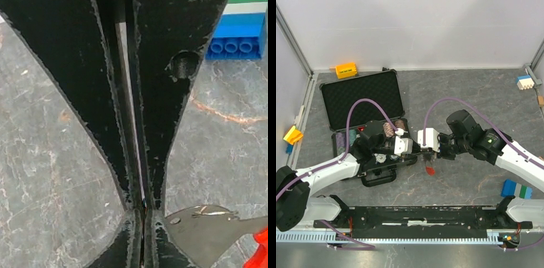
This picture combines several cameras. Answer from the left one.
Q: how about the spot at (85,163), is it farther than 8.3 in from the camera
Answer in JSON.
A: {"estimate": true}
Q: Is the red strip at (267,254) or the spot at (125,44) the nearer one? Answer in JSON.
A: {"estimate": "spot at (125,44)"}
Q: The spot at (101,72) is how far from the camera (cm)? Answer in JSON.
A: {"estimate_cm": 10.2}
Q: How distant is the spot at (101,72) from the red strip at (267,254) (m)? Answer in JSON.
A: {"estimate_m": 0.128}
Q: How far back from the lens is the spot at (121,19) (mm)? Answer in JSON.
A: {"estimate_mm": 94}
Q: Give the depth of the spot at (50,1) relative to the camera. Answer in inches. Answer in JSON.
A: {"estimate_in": 3.2}
